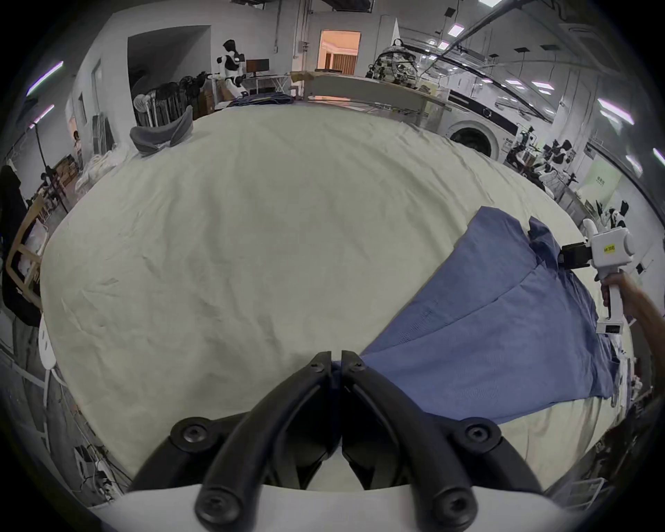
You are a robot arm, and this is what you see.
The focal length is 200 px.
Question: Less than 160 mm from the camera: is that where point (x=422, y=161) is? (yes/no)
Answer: no

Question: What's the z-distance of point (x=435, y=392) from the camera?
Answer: That's 124 mm.

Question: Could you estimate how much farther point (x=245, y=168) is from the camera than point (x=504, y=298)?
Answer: Approximately 74 mm.

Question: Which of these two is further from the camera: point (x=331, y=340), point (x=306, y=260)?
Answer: I think point (x=306, y=260).

